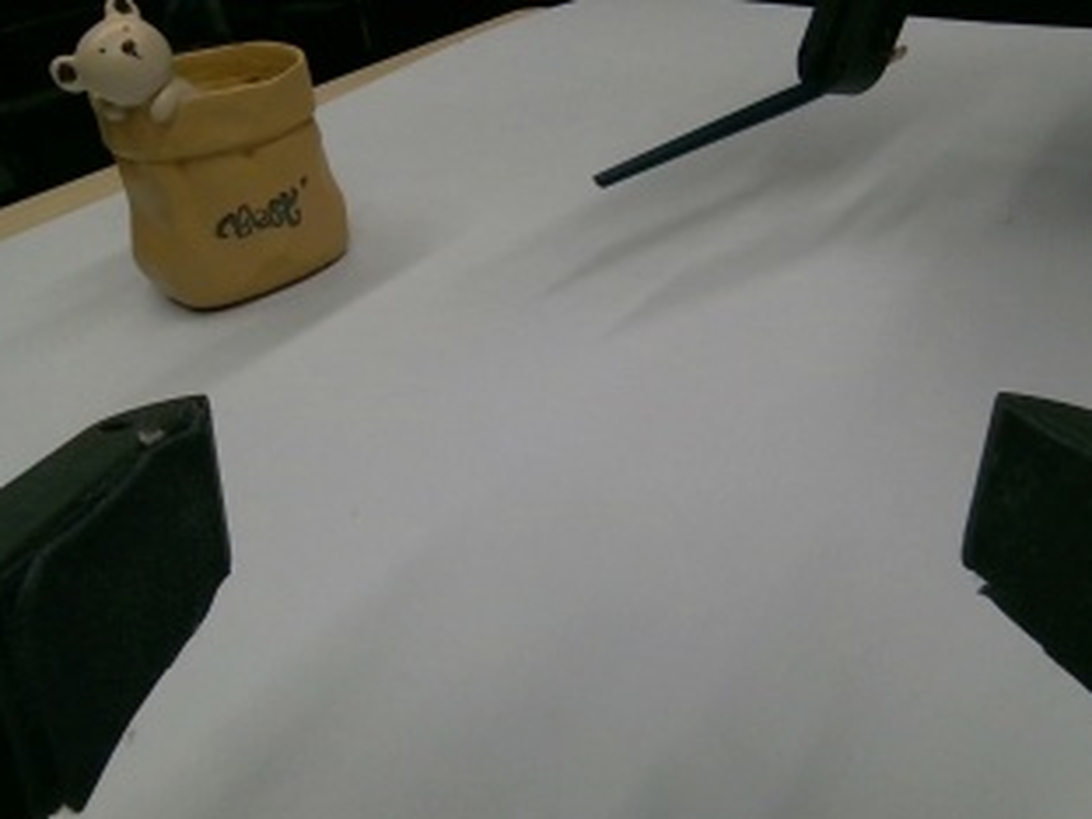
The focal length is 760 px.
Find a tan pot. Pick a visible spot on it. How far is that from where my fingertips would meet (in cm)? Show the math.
Where the fingertips would meet: pixel (611, 463), depth ≈ 11.2 cm
Tan pot: pixel (225, 169), depth ≈ 26.5 cm
Forward = object depth − fingertip depth = 26.5 − 11.2 = 15.3 cm
Right of the fingertips ≈ -12.1 cm
Down from the fingertips ≈ -9.4 cm
Distance = √(forward² + right² + down²) = √(15.3² + (-12.1)² + (-9.4)²) = 21.7 cm
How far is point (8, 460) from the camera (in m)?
0.233
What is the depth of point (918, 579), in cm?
17.7
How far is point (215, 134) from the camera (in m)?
0.258
